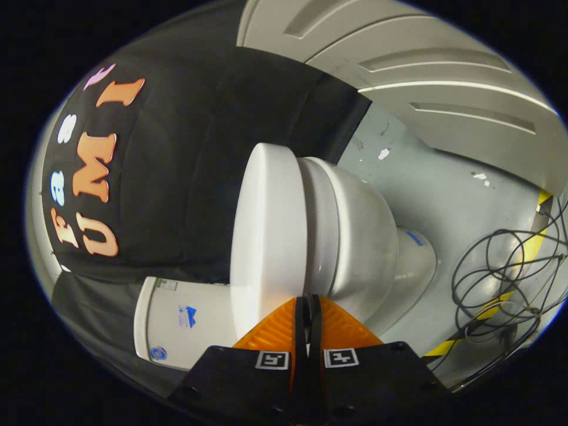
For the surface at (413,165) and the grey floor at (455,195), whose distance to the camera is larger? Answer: The surface at (413,165)
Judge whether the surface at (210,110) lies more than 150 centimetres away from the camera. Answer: No
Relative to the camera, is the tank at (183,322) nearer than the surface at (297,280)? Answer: No
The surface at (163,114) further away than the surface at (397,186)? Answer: Yes
